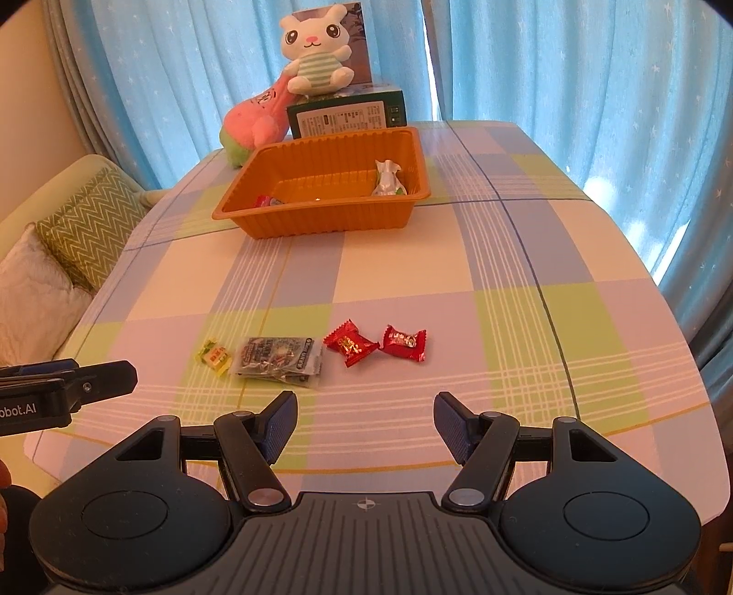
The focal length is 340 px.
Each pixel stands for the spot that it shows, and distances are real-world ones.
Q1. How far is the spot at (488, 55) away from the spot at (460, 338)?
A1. Roughly 76.1 centimeters.

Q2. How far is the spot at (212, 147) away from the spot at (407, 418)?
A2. Roughly 118.4 centimeters.

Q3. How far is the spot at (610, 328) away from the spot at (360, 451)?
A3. Roughly 26.6 centimeters.

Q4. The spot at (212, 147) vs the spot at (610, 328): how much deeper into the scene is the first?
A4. Roughly 75.3 centimeters.

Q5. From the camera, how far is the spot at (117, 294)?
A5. Roughly 42.6 centimeters.

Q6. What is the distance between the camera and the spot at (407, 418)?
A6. Roughly 25.9 centimeters.

